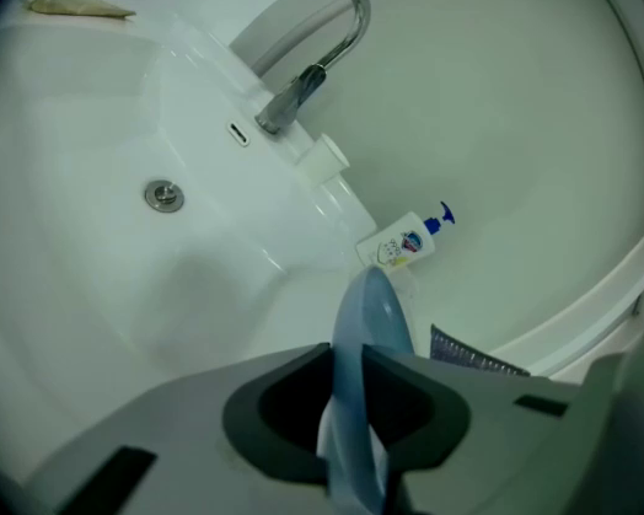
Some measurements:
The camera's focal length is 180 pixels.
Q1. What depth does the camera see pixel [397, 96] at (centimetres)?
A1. 35.7 cm

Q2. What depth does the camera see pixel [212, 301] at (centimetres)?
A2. 24.3 cm

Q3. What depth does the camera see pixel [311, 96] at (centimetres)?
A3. 40.2 cm

